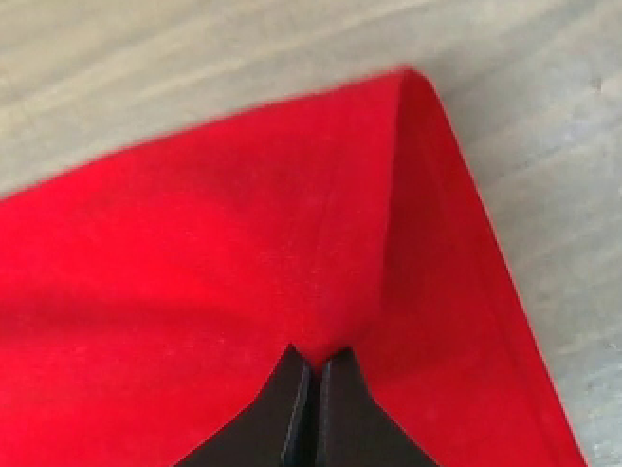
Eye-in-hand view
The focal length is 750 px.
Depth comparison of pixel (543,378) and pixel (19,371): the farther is pixel (19,371).
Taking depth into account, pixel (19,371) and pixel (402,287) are 12 centimeters apart.
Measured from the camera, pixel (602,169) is 18 centimeters away.
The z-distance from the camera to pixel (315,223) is 20 centimeters.
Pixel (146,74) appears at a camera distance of 20 centimeters.
